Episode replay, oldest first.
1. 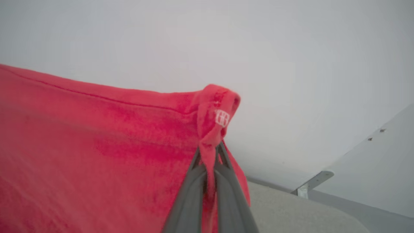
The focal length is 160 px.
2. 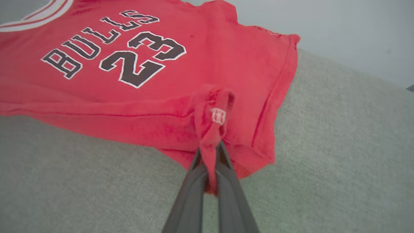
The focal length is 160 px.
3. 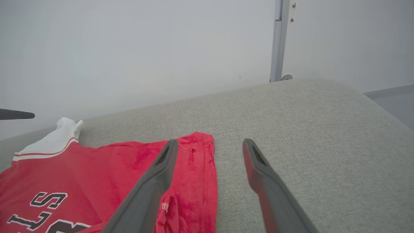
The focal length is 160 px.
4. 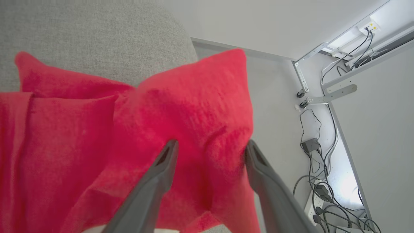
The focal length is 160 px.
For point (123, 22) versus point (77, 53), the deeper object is point (123, 22).
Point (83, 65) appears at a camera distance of 20 centimeters.
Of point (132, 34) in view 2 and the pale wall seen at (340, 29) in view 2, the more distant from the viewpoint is the pale wall seen at (340, 29) in view 2.
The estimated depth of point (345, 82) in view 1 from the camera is 30 centimeters.
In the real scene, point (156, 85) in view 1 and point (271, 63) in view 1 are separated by 25 centimeters, point to point.
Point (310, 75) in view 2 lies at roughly 22 centimeters from the camera.
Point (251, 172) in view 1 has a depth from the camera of 56 centimeters.
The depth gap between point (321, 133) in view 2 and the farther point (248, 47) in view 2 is 3 centimeters.
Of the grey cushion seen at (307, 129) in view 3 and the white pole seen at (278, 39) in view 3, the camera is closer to the grey cushion.
